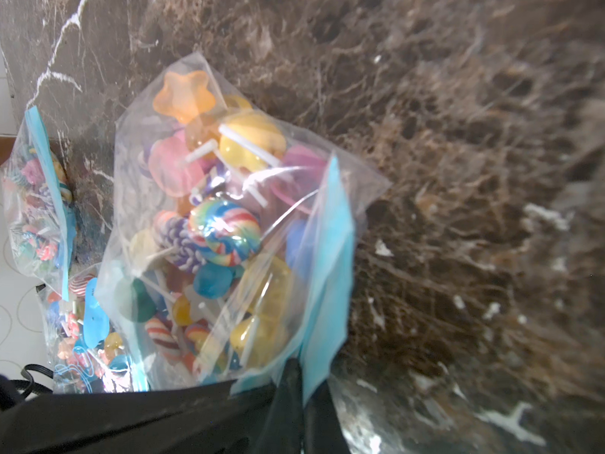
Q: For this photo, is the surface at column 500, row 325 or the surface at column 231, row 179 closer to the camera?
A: surface at column 500, row 325
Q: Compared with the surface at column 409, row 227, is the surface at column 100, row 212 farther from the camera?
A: yes
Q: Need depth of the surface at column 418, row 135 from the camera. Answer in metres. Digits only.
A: 0.071
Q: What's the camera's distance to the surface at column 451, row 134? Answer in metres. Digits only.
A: 0.066
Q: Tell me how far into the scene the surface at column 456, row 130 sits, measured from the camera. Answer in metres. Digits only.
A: 0.065
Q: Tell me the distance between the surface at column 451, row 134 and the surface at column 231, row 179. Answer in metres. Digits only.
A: 0.074
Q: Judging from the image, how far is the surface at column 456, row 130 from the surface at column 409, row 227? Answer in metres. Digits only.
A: 0.027
